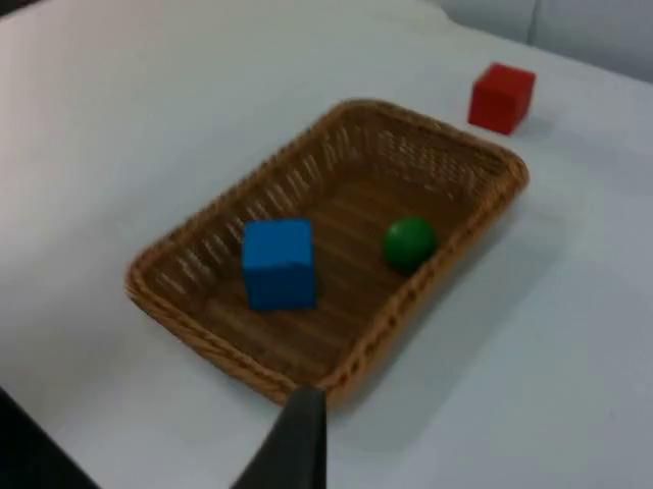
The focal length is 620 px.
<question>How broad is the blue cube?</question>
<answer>5.1cm</answer>
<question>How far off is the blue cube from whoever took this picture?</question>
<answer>44.0cm</answer>
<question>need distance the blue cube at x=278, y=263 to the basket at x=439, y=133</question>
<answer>20.3cm</answer>
